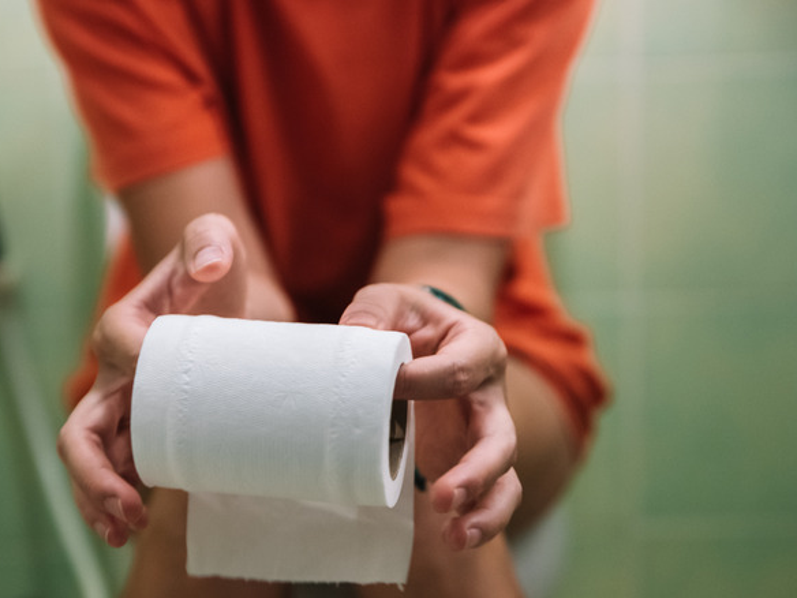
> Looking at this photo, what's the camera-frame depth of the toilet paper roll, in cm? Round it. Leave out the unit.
55
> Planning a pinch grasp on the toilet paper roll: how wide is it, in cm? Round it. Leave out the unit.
11
